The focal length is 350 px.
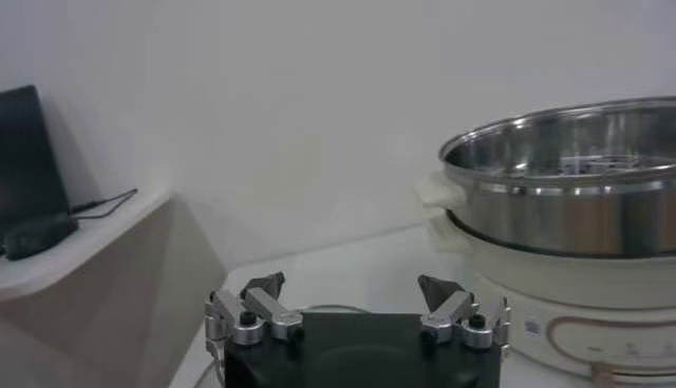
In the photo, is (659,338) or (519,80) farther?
(519,80)

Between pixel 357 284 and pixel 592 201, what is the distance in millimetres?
392

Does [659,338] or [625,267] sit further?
[659,338]

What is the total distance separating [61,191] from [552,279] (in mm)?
847

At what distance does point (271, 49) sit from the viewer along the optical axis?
65.0 centimetres

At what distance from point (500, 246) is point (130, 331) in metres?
0.908

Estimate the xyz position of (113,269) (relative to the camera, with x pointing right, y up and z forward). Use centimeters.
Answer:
(-53.3, -17.4, 81.2)

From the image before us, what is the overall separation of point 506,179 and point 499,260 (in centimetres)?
9.7

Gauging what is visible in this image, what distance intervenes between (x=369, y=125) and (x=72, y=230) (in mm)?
548

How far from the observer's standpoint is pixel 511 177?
31.3 cm

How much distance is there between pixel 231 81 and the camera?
670 millimetres

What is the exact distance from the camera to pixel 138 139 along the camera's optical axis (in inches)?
28.03

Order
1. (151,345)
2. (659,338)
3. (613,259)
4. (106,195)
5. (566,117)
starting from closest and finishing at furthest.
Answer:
1. (613,259)
2. (659,338)
3. (566,117)
4. (106,195)
5. (151,345)

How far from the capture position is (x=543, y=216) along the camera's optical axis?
12.10 inches

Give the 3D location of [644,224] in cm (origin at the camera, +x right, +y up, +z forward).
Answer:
(24.4, -2.3, 27.4)

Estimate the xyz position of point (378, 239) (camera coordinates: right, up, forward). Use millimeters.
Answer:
(81, -92, 723)

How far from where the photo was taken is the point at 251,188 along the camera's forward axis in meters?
0.738

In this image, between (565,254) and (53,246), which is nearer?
(565,254)

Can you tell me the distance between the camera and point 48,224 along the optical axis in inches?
20.85

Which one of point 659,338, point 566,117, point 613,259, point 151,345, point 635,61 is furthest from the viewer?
point 151,345

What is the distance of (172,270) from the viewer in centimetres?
80.6

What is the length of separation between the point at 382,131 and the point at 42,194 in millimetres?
693

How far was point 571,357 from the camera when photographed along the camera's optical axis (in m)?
0.349
